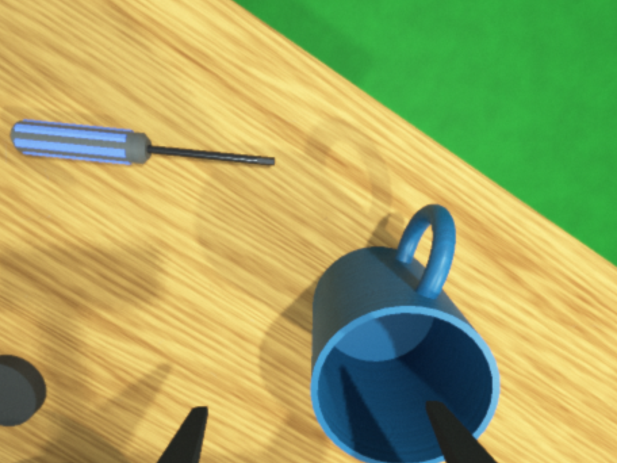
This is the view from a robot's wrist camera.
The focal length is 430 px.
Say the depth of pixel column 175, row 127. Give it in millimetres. Around 250mm.
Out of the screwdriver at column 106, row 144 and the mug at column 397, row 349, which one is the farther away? The mug is the farther one.
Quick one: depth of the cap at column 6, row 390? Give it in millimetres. Close to 278mm.
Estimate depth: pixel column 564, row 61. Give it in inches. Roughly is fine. 38in.
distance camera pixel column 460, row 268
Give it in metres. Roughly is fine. Roughly 0.27m.
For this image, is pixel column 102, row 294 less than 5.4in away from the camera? No
